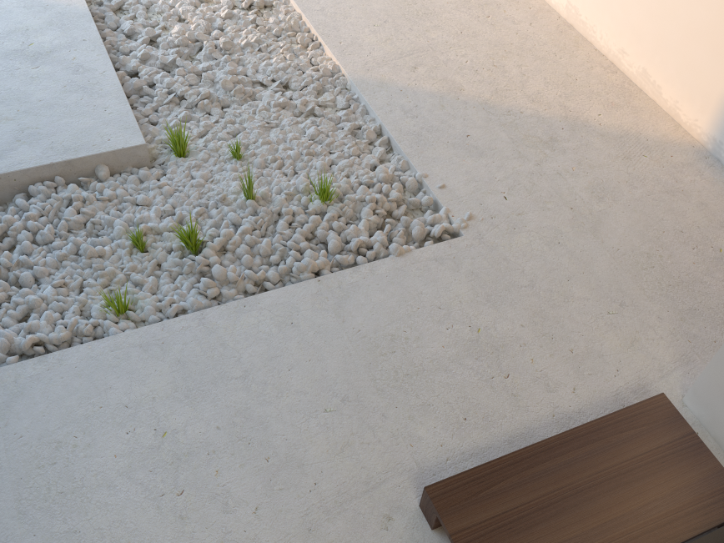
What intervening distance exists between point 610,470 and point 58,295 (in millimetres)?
1580

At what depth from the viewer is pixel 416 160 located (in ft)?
8.61

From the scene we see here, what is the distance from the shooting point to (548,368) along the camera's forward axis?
204cm

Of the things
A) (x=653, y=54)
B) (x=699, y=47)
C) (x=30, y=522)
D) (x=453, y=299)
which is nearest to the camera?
(x=30, y=522)

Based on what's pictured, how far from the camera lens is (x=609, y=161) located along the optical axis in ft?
8.81

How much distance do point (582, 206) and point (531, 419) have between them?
903 mm

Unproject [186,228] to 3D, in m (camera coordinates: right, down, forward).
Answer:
(-0.55, -0.13, 2.32)

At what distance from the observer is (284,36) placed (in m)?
3.17

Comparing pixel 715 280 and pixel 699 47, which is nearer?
pixel 715 280

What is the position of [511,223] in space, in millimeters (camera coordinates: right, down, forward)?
(490, -154, 2430)

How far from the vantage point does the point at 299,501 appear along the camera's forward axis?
172 cm

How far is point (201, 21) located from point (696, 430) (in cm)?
242

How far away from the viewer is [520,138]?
274cm

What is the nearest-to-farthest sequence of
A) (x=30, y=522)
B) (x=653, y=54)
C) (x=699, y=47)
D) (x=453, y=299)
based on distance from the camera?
(x=30, y=522) < (x=453, y=299) < (x=699, y=47) < (x=653, y=54)

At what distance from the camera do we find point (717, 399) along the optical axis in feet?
6.12

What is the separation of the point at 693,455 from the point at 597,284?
0.66m

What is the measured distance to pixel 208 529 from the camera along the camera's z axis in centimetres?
166

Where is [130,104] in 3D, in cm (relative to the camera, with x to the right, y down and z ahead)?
(-85, -61, 281)

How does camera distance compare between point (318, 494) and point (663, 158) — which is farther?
point (663, 158)

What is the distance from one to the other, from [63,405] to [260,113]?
1350mm

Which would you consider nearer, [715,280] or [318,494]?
[318,494]

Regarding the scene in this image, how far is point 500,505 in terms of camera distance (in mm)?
1635

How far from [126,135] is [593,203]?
1.58 m
